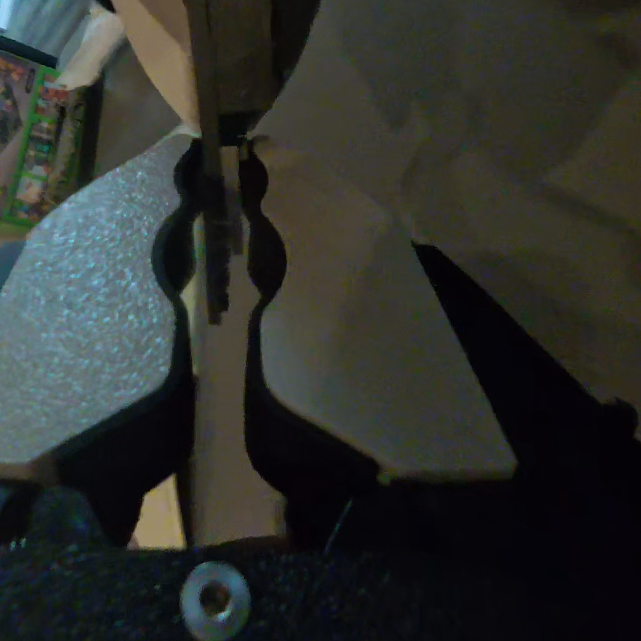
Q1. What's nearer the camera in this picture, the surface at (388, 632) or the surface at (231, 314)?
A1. the surface at (388, 632)

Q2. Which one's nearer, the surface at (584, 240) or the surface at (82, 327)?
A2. the surface at (82, 327)

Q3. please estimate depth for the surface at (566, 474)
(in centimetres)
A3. ~7.3 centimetres

